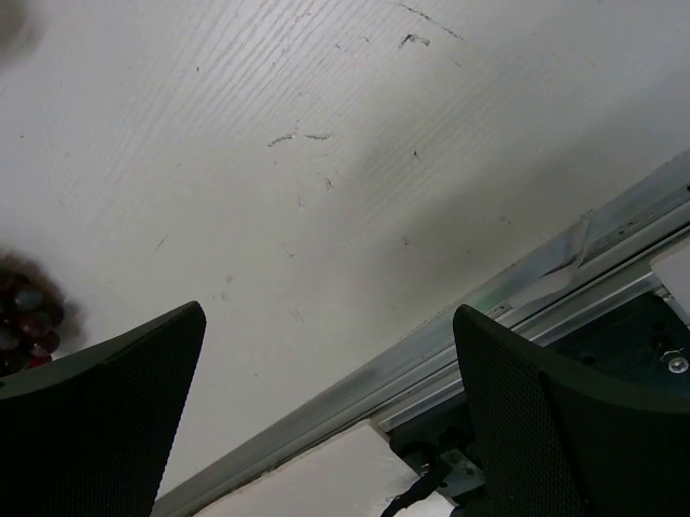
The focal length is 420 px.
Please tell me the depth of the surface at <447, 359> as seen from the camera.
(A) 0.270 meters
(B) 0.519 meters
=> (A) 0.270 meters
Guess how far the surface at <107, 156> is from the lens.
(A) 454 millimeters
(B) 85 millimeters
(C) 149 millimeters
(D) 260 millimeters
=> (D) 260 millimeters
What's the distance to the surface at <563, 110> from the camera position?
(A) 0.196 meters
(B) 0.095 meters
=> (A) 0.196 meters
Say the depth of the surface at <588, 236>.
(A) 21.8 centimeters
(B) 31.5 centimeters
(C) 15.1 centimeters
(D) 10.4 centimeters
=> (A) 21.8 centimeters
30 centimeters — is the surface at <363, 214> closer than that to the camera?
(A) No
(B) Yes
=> (B) Yes
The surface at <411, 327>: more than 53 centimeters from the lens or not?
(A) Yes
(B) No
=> (B) No
